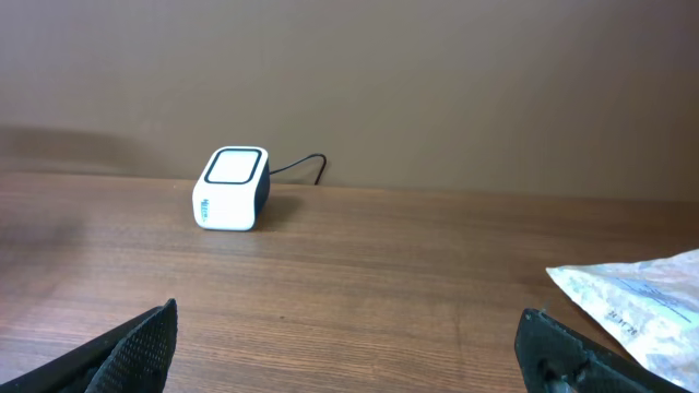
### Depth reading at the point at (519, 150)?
Close to 58.9 cm.

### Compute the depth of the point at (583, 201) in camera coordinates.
59.0 cm, roughly.

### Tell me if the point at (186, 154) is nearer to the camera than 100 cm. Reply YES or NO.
YES

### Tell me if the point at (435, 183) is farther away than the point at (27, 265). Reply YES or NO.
YES

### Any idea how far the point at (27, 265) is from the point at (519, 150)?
Straight line: 71.7 cm.

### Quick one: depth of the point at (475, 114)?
Somewhere near 57.2 cm.

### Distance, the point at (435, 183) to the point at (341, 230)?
approx 21.9 cm

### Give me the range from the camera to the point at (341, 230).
Maybe 50.7 cm.

